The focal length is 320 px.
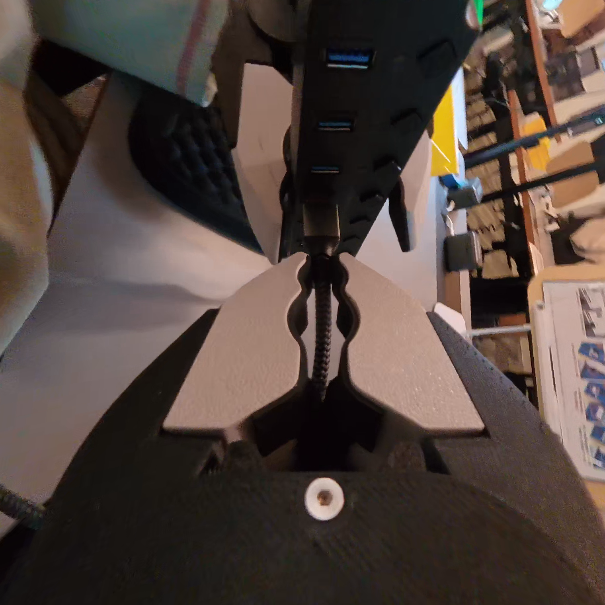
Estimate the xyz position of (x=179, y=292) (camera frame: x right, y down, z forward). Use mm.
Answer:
(-91, -10, 249)

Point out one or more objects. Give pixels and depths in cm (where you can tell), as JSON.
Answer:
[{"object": "grey USB plug", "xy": [321, 222], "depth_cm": 13.4}, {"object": "black textured mat", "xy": [193, 161], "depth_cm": 24.2}, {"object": "white table", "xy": [139, 309], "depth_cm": 22.9}, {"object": "braided black cable", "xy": [322, 334]}]

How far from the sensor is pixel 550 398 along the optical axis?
460 mm

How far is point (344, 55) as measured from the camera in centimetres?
7.9

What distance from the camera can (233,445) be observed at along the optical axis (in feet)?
0.211

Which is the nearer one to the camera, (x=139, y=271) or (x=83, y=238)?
(x=83, y=238)

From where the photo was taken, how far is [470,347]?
8.2 centimetres

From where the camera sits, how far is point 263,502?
0.172 ft

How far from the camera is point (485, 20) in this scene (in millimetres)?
3197

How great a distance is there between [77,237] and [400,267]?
42.1 cm

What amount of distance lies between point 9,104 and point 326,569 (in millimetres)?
234

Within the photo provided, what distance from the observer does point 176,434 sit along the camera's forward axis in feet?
0.221

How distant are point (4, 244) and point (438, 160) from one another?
44.4 centimetres

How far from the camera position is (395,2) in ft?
0.220

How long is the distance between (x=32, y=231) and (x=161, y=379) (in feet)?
0.477

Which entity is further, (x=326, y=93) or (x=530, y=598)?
(x=326, y=93)

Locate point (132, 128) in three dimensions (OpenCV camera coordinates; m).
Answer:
(-0.119, -0.124, 0.226)
